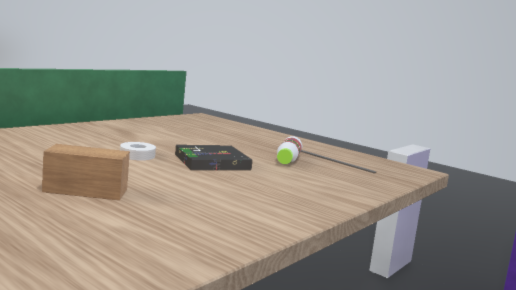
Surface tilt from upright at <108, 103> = 0 degrees
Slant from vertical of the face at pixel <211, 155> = 88 degrees
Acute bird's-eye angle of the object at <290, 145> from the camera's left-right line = 78 degrees
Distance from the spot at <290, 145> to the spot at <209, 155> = 179 mm
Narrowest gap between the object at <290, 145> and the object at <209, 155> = 67 mm
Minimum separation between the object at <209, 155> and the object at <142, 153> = 43 mm
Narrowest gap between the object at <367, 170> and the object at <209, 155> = 185 mm
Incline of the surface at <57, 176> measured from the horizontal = 90 degrees
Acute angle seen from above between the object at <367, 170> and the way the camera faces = 50 degrees
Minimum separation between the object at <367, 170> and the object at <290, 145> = 41 mm
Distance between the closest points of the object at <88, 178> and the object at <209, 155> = 166 mm
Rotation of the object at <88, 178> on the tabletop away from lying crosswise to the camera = 3 degrees
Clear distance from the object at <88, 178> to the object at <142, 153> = 174 mm
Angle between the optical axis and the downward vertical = 78 degrees
